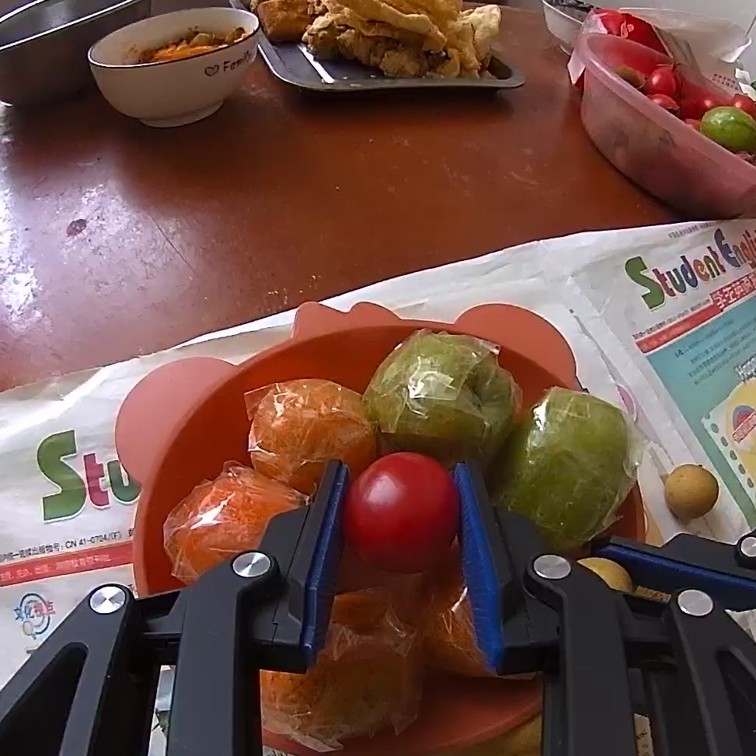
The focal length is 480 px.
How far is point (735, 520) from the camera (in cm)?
17.1
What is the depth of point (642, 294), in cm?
23.2
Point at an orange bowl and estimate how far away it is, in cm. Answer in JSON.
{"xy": [181, 422], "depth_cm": 13.0}
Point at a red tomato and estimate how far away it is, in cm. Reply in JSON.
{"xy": [401, 510], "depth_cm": 10.2}
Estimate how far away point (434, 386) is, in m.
0.128
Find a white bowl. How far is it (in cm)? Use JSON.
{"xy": [176, 92], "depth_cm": 22.2}
